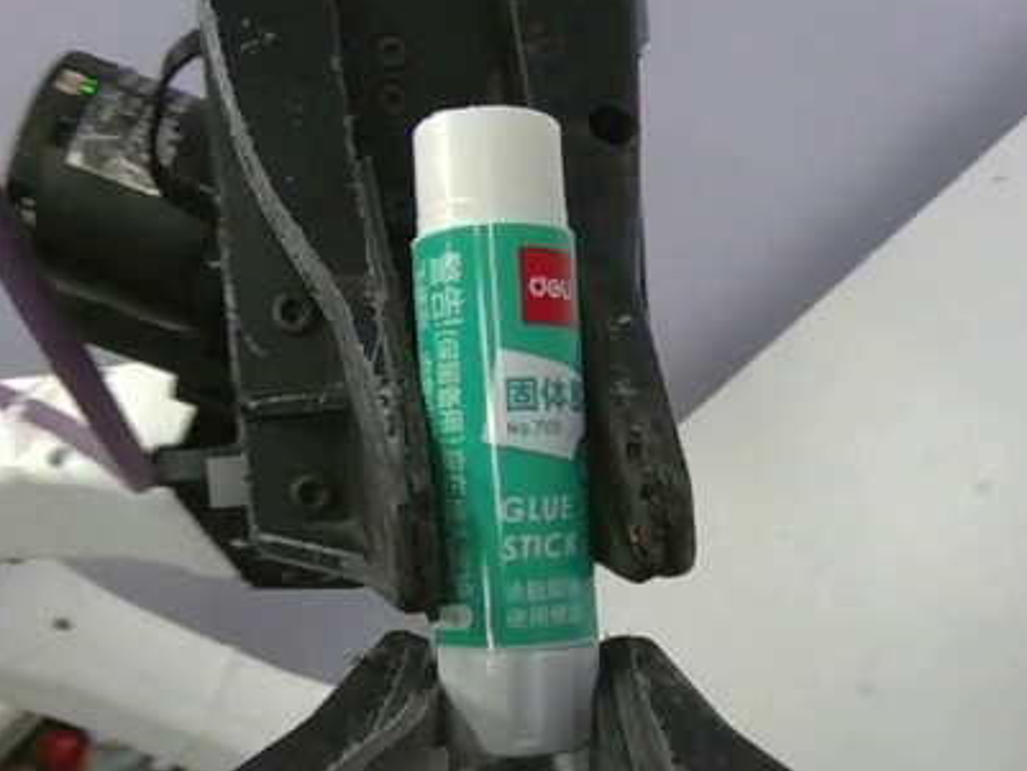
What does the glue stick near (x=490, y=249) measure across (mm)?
17 mm

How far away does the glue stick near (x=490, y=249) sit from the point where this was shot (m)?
0.12 m

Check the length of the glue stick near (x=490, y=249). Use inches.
3 in

